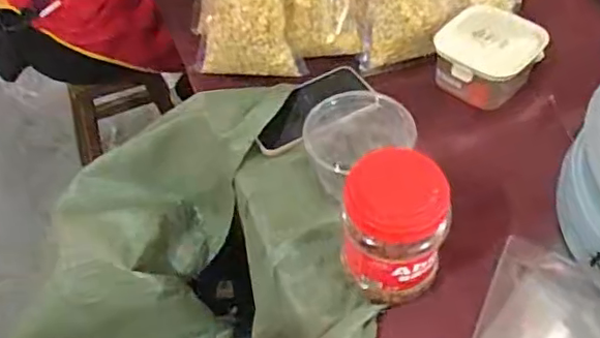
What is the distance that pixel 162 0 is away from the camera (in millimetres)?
936

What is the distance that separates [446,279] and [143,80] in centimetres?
72.4

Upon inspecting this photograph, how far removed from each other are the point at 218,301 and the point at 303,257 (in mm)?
301

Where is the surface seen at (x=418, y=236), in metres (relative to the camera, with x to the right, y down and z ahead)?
(0.097, 0.055, 0.506)

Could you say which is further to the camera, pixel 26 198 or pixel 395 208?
pixel 26 198

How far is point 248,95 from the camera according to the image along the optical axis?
733 millimetres

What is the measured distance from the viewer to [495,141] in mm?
703

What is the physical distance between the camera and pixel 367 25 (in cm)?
76.7

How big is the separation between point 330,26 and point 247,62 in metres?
0.11

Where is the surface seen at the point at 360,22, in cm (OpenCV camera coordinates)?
(7.7, -18.7, 78.6)

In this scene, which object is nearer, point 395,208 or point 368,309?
point 395,208

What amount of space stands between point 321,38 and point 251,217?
0.816 ft

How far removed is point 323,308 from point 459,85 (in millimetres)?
323

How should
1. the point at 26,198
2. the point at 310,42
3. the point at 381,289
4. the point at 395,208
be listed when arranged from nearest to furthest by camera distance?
1. the point at 395,208
2. the point at 381,289
3. the point at 310,42
4. the point at 26,198

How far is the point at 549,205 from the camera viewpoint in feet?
2.11

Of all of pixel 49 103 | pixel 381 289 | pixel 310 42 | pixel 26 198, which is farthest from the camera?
pixel 49 103

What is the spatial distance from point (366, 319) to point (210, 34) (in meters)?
0.41

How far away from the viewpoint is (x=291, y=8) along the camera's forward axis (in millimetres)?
739

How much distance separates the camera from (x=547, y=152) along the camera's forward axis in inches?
26.63

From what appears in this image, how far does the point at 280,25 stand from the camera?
727 mm

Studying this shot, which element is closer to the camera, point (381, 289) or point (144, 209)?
point (381, 289)

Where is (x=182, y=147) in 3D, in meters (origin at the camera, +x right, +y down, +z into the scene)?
(-0.143, -0.027, 0.742)

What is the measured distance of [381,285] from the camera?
563mm
